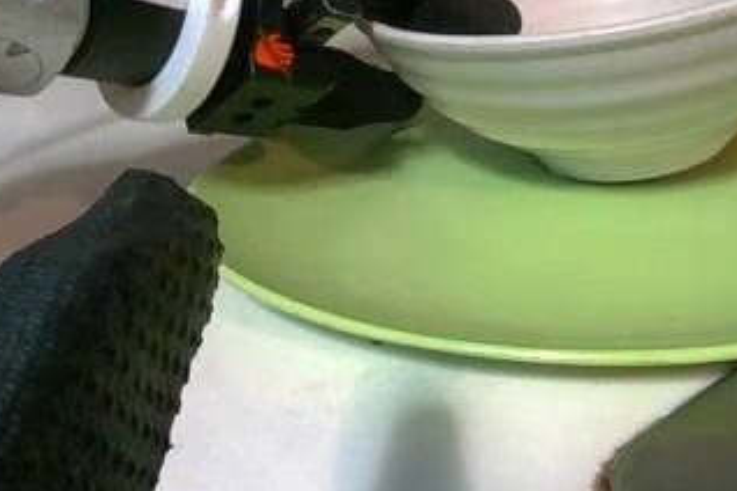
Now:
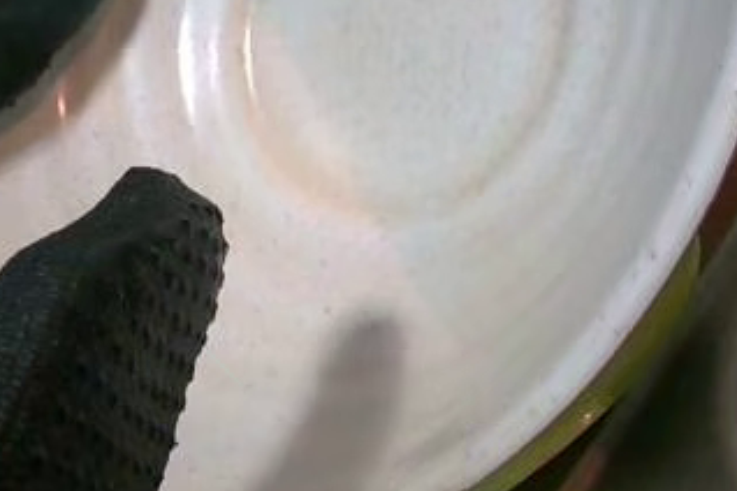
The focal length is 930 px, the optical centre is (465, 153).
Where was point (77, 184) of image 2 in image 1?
out of view
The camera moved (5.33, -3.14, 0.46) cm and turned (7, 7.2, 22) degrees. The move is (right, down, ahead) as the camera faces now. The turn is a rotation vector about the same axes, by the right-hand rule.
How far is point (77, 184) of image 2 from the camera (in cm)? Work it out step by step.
Same point in image 1: out of view, so can't triangulate
Depth by eye ≈ 17.7 cm
